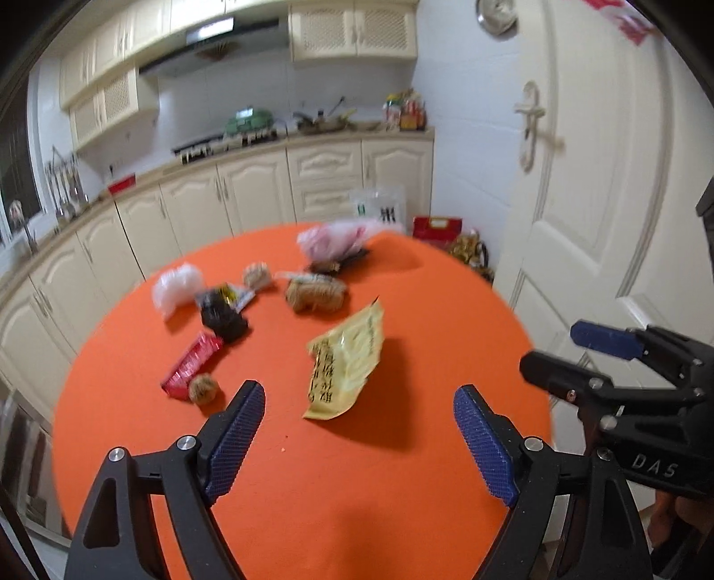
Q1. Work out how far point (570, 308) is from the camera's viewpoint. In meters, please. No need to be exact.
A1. 0.46

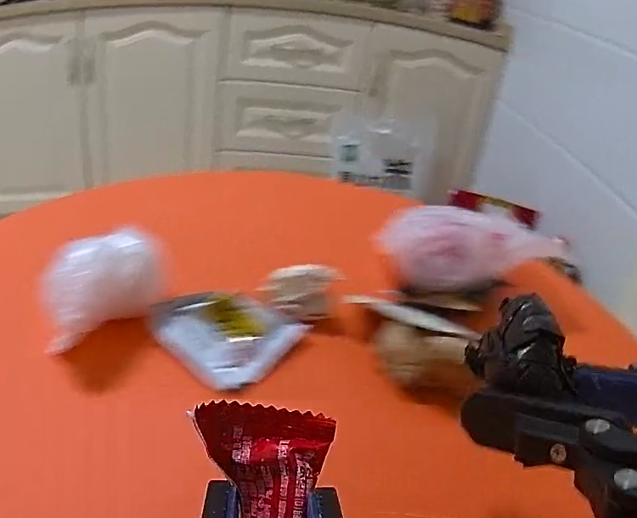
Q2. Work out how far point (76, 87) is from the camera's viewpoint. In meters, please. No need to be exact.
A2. 1.47

